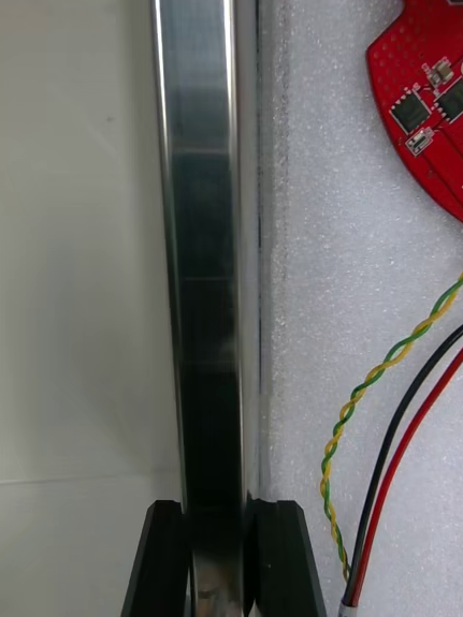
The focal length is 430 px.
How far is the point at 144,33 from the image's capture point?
84 mm

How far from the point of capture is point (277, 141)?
0.283ft

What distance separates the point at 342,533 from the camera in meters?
0.114

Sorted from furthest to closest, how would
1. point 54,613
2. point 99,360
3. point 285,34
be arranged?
1. point 54,613
2. point 99,360
3. point 285,34

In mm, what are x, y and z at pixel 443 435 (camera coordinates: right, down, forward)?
(54, 32, 108)

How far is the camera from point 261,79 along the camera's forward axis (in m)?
0.083

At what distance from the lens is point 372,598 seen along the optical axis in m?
0.119

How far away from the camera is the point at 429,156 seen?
0.286ft

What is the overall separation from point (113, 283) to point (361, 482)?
8.1cm

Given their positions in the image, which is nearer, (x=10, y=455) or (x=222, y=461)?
(x=222, y=461)

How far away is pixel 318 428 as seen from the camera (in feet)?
0.345

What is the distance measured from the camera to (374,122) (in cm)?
8.6

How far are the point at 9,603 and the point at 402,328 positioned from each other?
0.138m

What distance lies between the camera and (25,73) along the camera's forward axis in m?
0.084

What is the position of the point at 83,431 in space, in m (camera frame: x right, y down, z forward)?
(-0.039, 0.032, 0.110)

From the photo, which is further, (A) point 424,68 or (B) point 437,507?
(B) point 437,507

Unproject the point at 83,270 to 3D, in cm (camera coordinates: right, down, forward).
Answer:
(-3.4, -0.9, 9.7)

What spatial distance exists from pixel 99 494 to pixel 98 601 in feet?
0.131

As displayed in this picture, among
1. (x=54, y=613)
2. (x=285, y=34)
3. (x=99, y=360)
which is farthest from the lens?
(x=54, y=613)

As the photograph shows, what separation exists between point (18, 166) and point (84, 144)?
0.049 ft

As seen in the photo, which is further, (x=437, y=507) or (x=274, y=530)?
(x=437, y=507)
